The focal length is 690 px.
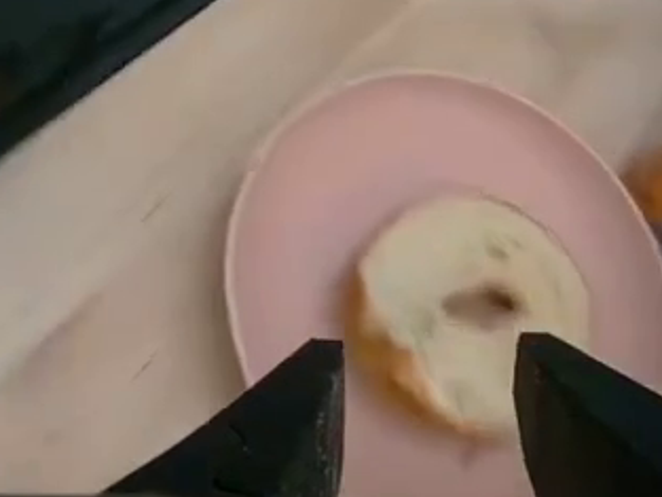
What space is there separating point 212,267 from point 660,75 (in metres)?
0.28

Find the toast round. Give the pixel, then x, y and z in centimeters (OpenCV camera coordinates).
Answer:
[474,307], at (5.3, 2.2, 25.2)

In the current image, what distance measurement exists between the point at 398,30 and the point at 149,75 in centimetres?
11.8

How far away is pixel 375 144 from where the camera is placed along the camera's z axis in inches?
11.37

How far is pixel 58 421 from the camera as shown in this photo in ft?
0.69

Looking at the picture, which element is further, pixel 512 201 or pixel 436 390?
pixel 512 201

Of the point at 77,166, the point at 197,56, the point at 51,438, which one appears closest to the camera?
the point at 51,438

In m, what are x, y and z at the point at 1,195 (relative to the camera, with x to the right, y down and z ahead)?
(-0.106, -0.017, 0.226)

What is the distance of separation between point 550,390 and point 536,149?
0.725ft

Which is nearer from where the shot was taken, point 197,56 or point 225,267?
point 225,267

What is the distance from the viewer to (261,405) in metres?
0.08

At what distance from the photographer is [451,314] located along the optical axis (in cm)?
24.7

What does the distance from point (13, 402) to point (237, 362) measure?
6.9cm

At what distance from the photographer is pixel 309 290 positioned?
255 millimetres

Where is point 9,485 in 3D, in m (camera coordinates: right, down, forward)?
(-0.091, 0.067, 0.202)

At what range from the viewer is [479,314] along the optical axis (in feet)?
0.83

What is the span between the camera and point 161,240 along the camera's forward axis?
0.24 metres

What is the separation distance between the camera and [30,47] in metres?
0.24
